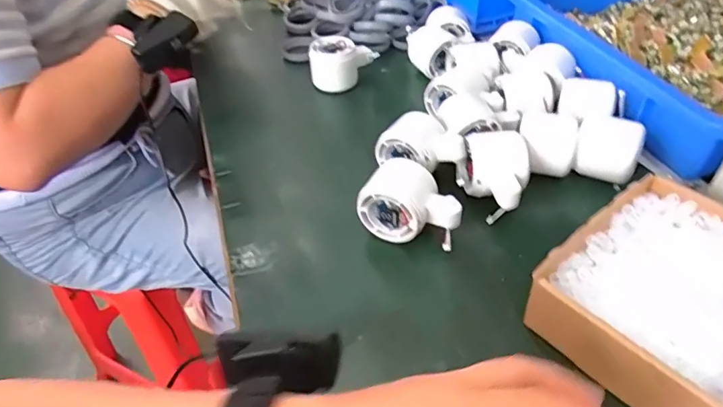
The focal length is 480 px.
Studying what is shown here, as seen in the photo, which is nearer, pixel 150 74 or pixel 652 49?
pixel 150 74

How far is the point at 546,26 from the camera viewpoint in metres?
0.600

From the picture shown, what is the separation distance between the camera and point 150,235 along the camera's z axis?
68.1 cm

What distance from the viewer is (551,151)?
462 millimetres

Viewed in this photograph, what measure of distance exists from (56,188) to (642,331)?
0.672 m

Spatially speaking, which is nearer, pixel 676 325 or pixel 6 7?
pixel 676 325

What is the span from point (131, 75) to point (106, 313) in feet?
2.525

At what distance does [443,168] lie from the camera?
456mm

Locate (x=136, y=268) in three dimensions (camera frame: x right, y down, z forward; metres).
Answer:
(-0.316, 0.091, 0.685)

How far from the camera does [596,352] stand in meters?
0.293

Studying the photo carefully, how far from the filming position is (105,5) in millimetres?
553

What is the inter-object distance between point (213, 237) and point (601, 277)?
49.8 cm

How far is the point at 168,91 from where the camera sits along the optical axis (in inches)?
29.34

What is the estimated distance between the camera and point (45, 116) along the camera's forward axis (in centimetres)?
46.7

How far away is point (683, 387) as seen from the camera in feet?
0.862

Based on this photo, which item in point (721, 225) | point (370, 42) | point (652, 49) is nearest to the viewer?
point (721, 225)

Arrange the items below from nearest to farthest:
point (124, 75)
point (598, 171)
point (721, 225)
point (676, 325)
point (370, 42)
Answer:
point (676, 325) → point (721, 225) → point (598, 171) → point (124, 75) → point (370, 42)

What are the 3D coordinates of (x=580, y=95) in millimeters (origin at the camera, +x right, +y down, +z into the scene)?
(226, -111, 495)

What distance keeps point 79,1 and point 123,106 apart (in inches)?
5.63

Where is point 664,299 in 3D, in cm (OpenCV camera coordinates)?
(21.0, 6.7, 33.2)

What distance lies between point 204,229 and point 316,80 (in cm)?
25.4

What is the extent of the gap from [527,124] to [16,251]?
68.3 centimetres

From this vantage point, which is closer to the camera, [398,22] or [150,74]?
[150,74]
